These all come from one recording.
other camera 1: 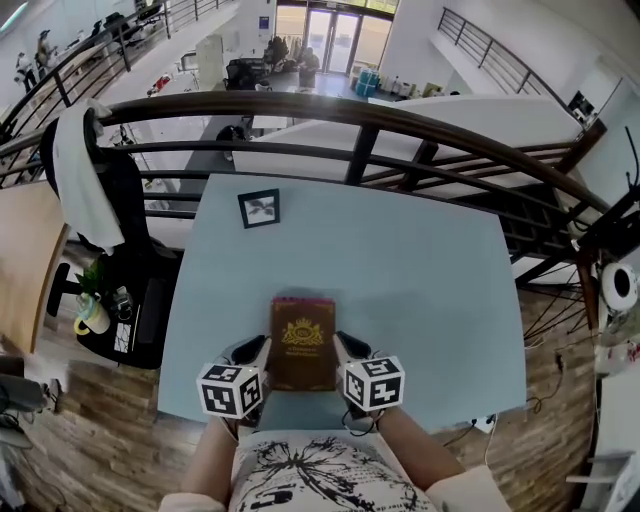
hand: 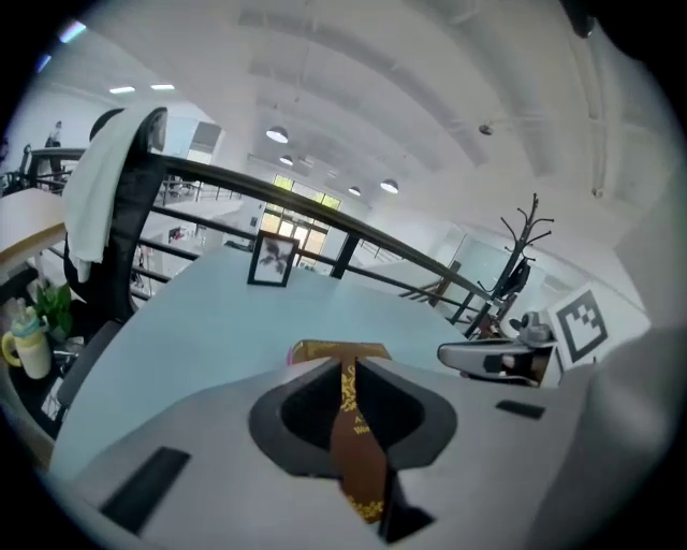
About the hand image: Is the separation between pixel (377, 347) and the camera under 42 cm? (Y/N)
Y

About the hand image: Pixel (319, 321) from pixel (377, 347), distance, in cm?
18.6

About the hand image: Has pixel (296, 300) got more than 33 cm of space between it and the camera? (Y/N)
Y

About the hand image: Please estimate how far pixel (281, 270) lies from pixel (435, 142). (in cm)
435.7

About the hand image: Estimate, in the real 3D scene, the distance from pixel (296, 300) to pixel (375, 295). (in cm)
40.5

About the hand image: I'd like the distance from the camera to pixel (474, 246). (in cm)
397.7

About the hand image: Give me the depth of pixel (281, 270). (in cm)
44.3

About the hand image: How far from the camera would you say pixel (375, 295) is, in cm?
74.2

